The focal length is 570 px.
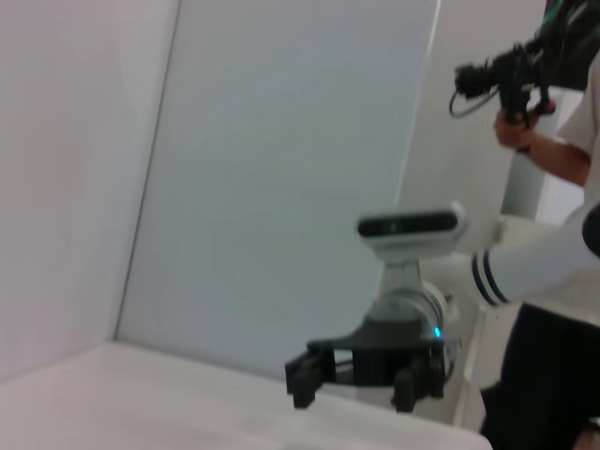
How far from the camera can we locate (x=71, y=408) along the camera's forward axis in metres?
0.629

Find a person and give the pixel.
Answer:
[562, 160]

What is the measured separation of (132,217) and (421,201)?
3.754ft

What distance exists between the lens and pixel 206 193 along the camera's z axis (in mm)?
859

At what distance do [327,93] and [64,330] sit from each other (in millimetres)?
486

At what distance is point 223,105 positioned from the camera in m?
0.848

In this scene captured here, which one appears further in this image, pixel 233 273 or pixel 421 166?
pixel 421 166

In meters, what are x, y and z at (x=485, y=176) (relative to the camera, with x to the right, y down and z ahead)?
(0.591, -0.156, 1.773)

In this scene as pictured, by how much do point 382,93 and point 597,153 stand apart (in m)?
0.501

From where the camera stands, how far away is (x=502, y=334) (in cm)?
162.2

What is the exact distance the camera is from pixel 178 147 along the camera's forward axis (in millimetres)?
858

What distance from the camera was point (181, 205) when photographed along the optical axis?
0.865m

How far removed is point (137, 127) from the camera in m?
0.815

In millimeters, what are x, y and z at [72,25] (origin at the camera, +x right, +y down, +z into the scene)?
(-241, -220, 630)

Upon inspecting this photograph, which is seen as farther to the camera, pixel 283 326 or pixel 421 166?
pixel 421 166

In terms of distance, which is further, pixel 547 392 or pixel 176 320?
pixel 547 392

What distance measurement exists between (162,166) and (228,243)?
153mm

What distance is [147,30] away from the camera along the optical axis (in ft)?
2.582
